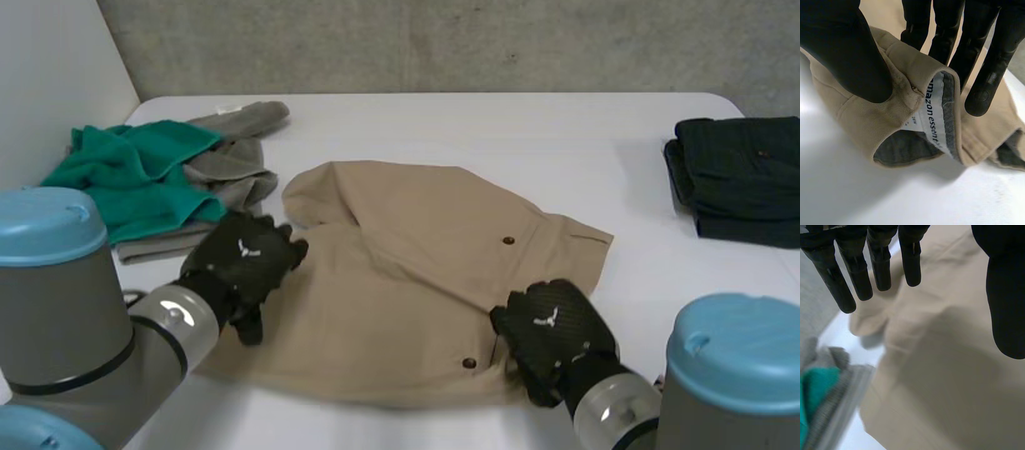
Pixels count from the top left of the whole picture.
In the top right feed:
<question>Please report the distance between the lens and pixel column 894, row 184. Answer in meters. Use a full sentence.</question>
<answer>Pixel column 894, row 184 sits 0.140 m from the camera.</answer>
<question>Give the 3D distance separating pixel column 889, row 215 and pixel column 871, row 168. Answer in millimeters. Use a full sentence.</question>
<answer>From pixel column 889, row 215 to pixel column 871, row 168 it is 35 mm.</answer>
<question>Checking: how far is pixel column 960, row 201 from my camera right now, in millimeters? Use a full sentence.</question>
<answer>Pixel column 960, row 201 lies at roughly 159 mm from the camera.</answer>
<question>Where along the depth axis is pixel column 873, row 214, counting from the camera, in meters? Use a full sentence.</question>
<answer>The z-distance from the camera to pixel column 873, row 214 is 0.122 m.</answer>
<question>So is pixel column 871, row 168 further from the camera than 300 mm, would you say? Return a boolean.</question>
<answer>false</answer>
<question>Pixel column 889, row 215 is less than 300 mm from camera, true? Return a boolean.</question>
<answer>true</answer>
